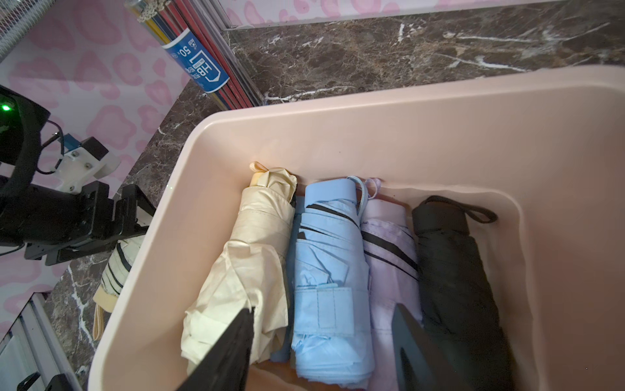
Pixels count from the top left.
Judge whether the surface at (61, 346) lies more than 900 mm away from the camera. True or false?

false

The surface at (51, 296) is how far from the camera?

Maybe 43.1 cm.

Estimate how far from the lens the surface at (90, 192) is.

Depth: 25.2 cm.

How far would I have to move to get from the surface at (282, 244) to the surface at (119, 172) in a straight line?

My estimate is 52.9 cm.

